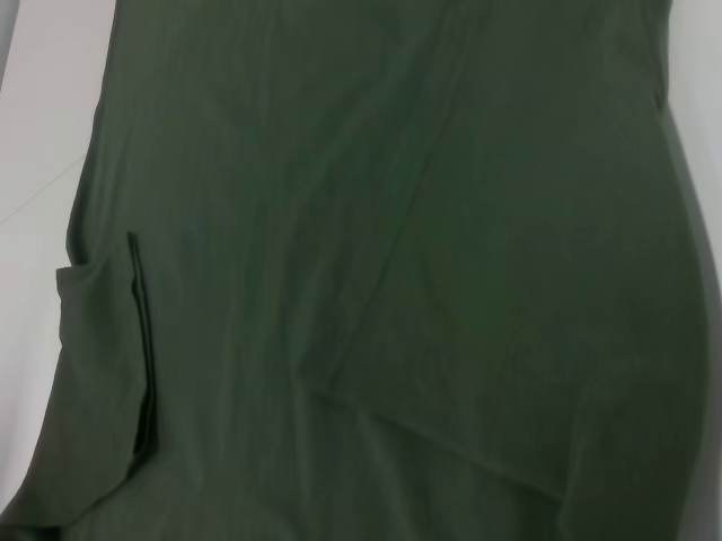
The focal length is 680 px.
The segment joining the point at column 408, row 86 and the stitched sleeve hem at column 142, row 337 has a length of 0.242m.
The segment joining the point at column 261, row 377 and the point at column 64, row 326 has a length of 0.255m.
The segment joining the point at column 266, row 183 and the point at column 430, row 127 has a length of 0.121m.
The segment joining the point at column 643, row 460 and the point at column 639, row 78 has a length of 0.126m.
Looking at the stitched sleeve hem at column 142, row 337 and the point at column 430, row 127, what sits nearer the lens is the point at column 430, row 127.
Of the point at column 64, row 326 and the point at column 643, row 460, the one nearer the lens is the point at column 643, row 460.
